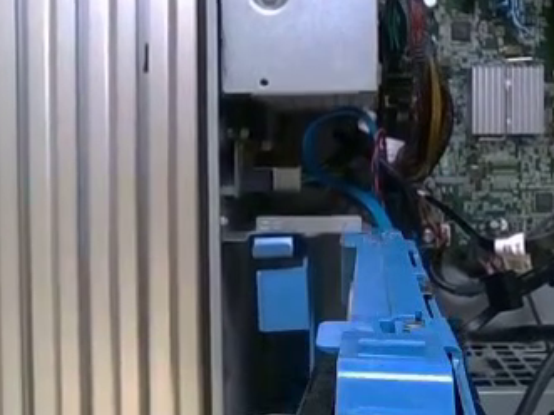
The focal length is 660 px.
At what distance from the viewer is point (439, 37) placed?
39.3 cm

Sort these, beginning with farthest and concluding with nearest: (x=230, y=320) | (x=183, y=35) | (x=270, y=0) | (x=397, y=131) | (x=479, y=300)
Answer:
(x=183, y=35), (x=479, y=300), (x=397, y=131), (x=230, y=320), (x=270, y=0)

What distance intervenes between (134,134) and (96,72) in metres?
0.05

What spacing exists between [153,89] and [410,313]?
322 millimetres

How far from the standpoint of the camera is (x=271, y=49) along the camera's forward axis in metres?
0.26

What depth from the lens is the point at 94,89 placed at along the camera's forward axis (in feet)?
1.44

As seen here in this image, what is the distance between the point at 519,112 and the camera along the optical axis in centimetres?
38.5

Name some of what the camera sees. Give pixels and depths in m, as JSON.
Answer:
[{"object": "carrier", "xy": [399, 395], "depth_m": 0.107}]

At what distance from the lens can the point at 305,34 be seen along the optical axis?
0.26m

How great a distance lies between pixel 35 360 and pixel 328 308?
0.25 metres

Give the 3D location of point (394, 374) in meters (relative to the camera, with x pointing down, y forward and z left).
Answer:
(0.028, 0.112, -0.020)

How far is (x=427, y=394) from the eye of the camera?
107 millimetres

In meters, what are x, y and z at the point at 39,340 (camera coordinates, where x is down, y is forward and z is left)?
(0.087, 0.451, 0.155)

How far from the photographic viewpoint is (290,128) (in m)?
0.35

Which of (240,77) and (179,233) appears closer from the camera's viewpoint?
(240,77)

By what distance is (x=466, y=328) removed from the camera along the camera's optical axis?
398mm

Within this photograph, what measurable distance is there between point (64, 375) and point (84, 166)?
0.14 m

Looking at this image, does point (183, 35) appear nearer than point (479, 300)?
No
